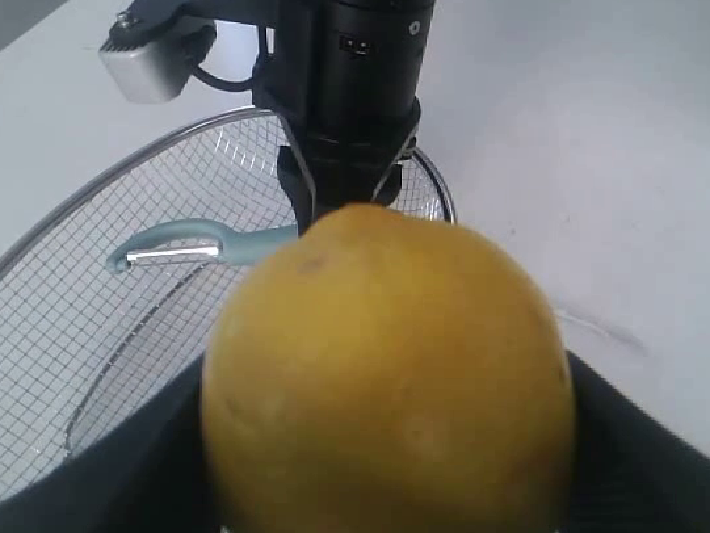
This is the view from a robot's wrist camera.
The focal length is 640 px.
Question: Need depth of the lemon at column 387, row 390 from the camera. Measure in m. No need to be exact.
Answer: ~0.08 m

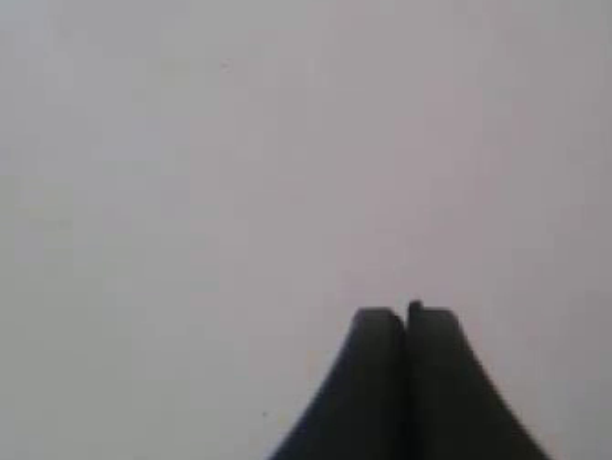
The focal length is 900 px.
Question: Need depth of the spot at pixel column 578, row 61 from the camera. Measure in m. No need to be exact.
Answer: ~0.29 m

